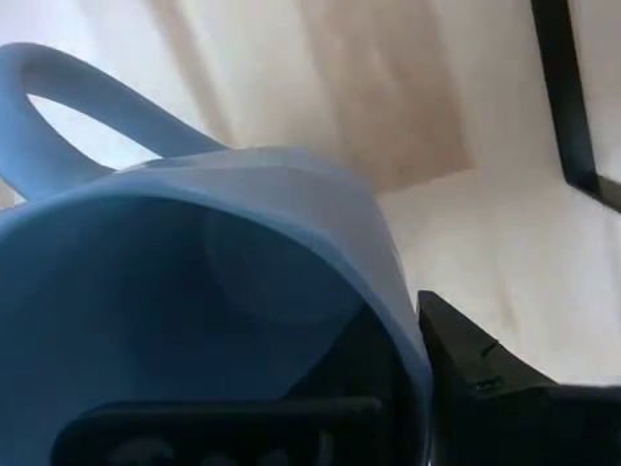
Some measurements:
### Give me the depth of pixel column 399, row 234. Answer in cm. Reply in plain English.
That's 17.0 centimeters.

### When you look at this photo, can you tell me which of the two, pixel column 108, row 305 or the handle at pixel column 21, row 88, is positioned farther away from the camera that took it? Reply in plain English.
I think pixel column 108, row 305.

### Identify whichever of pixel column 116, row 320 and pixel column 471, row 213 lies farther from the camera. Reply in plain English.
I'd go with pixel column 471, row 213.

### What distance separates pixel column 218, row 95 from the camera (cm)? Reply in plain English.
Roughly 17.4 centimeters from the viewpoint.

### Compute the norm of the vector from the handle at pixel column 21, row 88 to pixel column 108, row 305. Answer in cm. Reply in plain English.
Around 4.9 centimeters, point to point.

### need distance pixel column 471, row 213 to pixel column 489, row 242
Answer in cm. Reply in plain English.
I get 1.4 centimeters.

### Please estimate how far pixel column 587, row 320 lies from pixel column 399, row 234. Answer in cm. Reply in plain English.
It's about 8.3 centimeters.

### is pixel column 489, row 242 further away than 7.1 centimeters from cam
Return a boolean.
True

